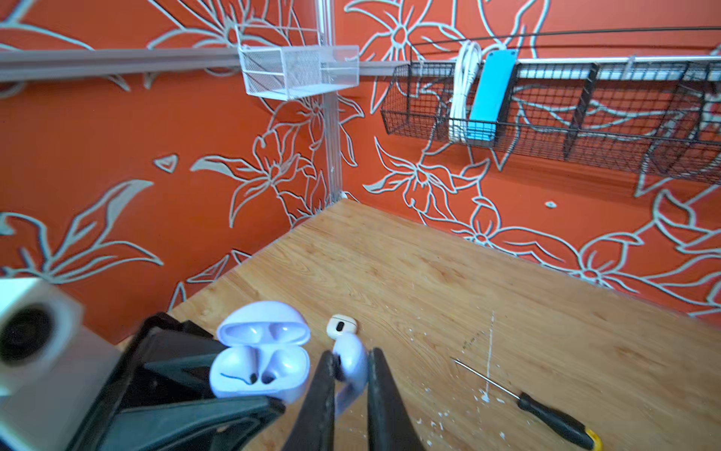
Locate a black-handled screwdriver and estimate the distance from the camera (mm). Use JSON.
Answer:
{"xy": [546, 413], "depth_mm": 342}

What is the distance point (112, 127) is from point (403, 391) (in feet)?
2.050

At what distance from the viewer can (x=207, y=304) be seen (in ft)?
1.768

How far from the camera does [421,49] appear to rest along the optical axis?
59.6 centimetres

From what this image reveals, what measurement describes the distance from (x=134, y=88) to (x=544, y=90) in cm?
75.4

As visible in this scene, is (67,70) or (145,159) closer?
(67,70)

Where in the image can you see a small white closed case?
(341, 327)

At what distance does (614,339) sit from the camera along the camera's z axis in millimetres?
447

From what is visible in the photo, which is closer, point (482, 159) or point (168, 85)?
point (168, 85)

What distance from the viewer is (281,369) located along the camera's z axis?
131mm

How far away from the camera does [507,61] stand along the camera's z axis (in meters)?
0.454

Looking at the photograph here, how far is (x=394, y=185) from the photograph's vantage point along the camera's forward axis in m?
0.803

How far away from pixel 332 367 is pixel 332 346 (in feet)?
1.343

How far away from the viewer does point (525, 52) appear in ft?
1.596

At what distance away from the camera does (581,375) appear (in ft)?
1.309

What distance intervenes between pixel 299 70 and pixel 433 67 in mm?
302

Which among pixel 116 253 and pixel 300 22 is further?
pixel 300 22

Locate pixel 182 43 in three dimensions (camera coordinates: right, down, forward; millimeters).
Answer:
(-317, -304, 471)

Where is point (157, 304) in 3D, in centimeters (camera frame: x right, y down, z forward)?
(-43.3, 18.0, 56.2)
